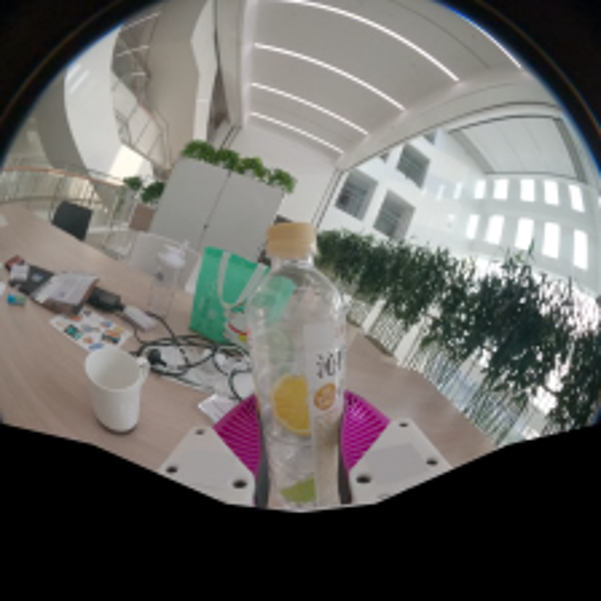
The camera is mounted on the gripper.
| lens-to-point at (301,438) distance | 0.1 m. |
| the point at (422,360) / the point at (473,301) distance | 0.9 m. |
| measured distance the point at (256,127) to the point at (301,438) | 9.4 m. |
